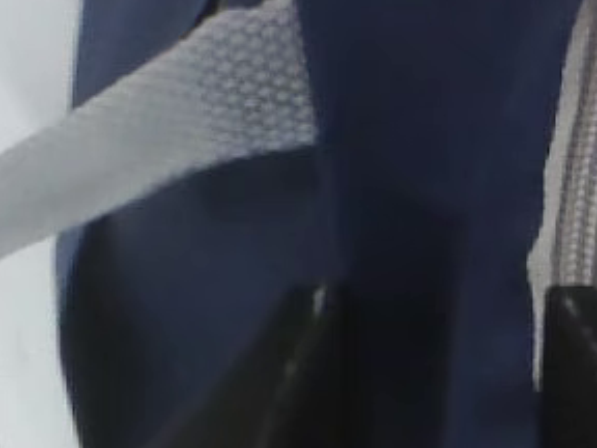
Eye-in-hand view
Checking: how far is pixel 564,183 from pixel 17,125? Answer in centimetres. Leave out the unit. 23.7
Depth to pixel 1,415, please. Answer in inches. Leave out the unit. 13.7
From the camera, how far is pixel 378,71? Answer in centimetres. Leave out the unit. 12.1
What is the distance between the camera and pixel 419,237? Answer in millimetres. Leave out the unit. 124
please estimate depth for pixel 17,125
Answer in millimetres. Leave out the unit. 337
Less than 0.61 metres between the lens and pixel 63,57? Yep.
